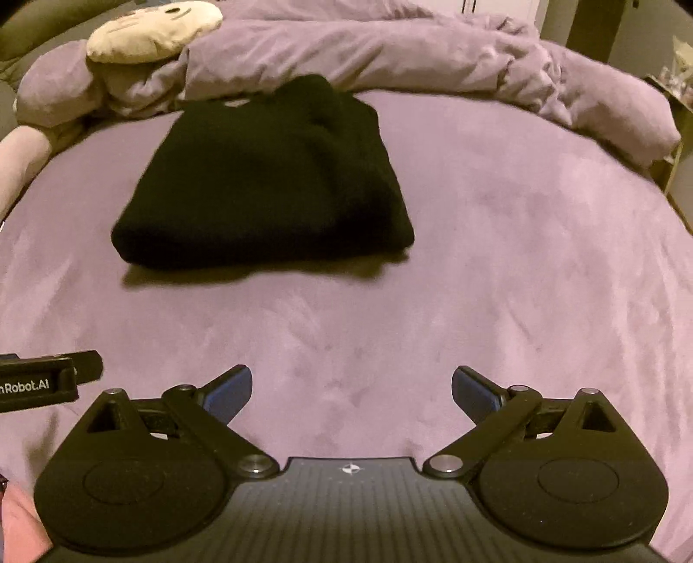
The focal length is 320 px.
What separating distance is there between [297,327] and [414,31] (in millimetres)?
594

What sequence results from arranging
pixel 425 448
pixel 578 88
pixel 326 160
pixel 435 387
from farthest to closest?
pixel 578 88, pixel 326 160, pixel 435 387, pixel 425 448

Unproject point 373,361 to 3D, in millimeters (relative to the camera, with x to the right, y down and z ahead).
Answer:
(15, 47, 222)

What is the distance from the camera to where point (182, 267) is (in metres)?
0.263

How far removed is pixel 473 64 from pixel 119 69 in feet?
2.328

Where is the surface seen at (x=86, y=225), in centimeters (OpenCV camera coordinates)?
(-33.4, -8.6, 30.0)

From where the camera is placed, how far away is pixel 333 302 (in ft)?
0.814

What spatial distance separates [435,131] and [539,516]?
0.485 m

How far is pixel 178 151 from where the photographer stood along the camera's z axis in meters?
0.261

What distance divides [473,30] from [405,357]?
665 mm

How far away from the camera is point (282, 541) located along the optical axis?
37 mm

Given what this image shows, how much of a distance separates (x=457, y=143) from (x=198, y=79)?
1.562 feet

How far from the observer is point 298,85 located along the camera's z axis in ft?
1.141

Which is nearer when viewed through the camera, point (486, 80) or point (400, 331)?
point (400, 331)

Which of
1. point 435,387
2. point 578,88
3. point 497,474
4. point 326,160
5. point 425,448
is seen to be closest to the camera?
point 497,474

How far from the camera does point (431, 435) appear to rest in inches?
7.61

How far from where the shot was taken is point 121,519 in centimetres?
3.2

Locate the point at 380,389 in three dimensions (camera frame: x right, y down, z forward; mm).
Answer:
(20, 65, 211)

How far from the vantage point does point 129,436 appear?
5.5 centimetres

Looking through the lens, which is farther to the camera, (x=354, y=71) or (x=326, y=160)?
(x=354, y=71)

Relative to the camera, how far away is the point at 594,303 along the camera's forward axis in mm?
250

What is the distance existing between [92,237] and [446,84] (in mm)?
628

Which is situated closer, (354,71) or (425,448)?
(425,448)
